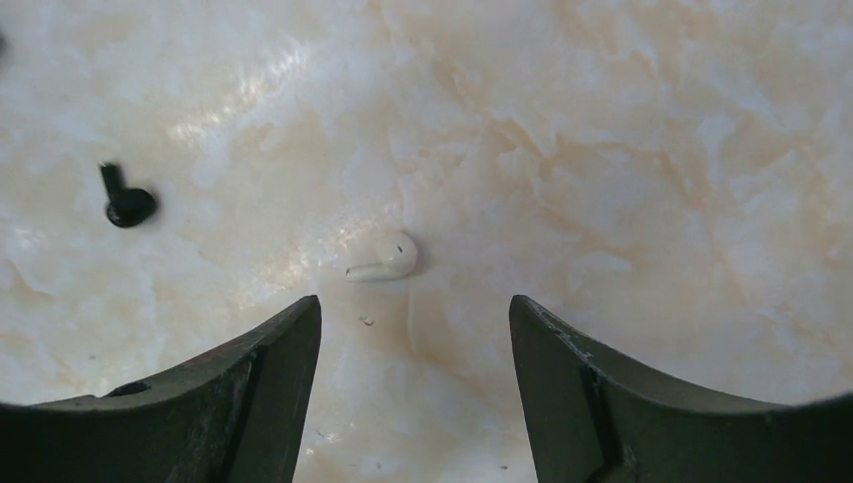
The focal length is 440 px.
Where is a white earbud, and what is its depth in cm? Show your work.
Pixel: (387, 259)
Edge pixels: (380, 232), (382, 279)
Size in pixels = sqrt((382 - 380)**2 + (279 - 232)**2) = 47 px
Real size ~ 2.0 cm
Distance = focal length * real size / size in pixels = 440 * 2.0 / 47 = 18.7 cm
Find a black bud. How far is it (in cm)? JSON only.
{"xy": [126, 201], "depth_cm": 18.2}
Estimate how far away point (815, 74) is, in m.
0.167
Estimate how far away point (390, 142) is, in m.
0.181
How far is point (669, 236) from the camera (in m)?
0.176
